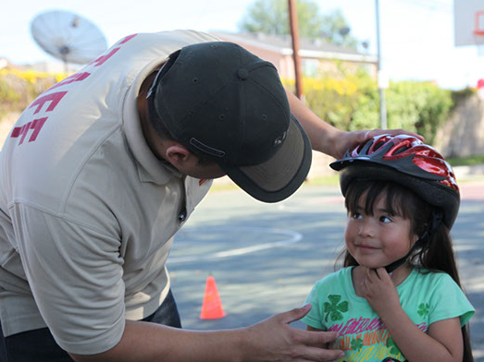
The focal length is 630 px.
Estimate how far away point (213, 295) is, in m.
5.703
